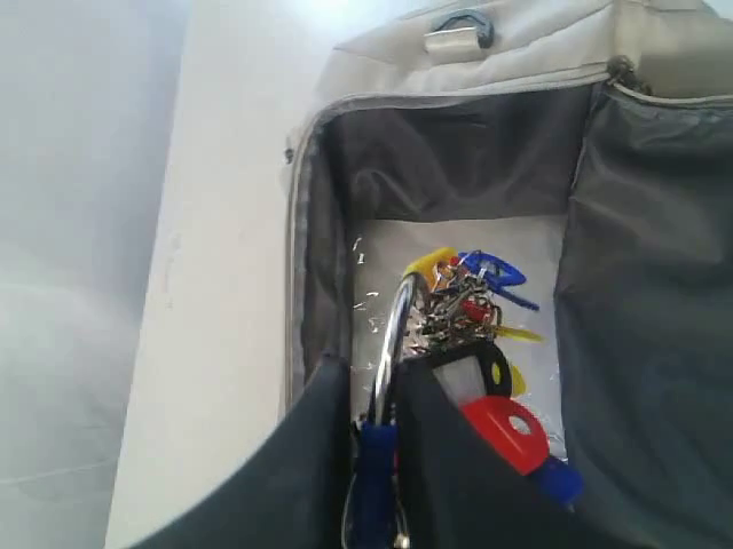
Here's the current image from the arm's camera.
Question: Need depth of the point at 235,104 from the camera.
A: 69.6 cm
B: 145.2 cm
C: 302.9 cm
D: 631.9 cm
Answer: A: 69.6 cm

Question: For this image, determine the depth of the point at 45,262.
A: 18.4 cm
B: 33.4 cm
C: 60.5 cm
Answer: C: 60.5 cm

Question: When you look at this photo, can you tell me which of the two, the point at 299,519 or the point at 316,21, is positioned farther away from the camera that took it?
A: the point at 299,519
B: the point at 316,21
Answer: B: the point at 316,21

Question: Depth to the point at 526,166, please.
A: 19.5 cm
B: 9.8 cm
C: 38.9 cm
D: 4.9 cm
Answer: C: 38.9 cm

